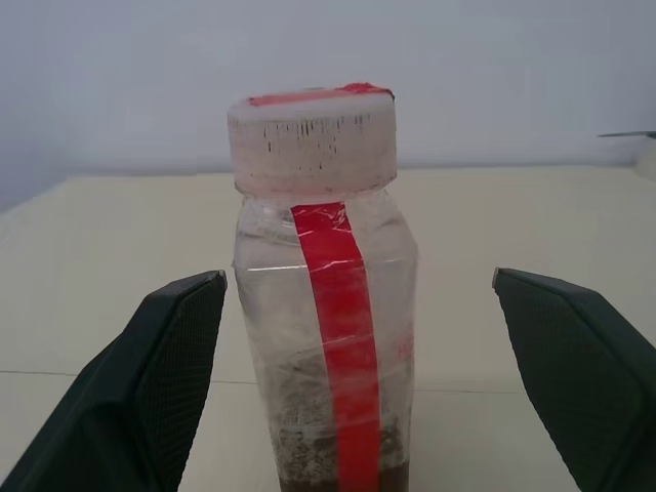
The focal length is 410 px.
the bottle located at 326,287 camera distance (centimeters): 8
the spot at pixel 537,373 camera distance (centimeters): 8
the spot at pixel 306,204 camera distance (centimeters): 8
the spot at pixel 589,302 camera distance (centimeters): 7
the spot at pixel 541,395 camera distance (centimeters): 8
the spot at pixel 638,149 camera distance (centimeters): 50
